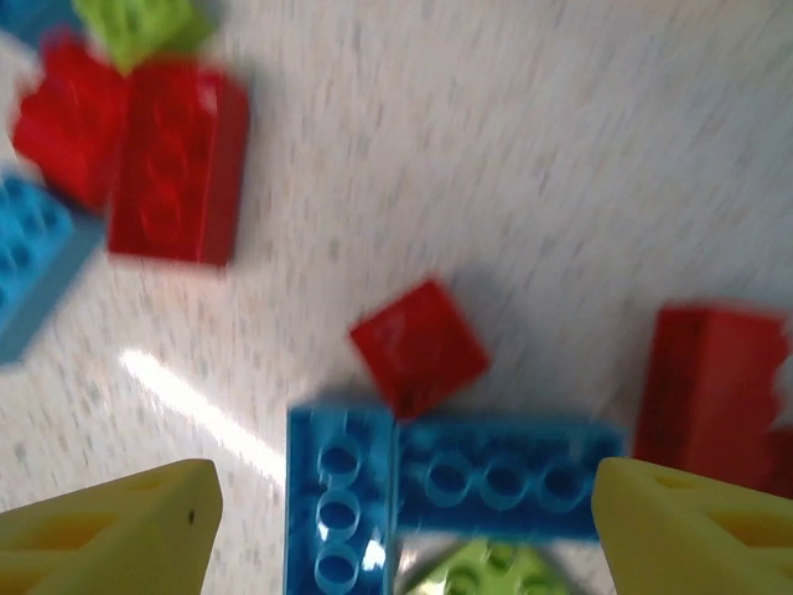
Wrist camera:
The arm's lateral step to align the jaws with the small red brick is 4 mm to the right.
Only counting the approach direction, the small red brick is forward of the fingertip plane by 52 mm.
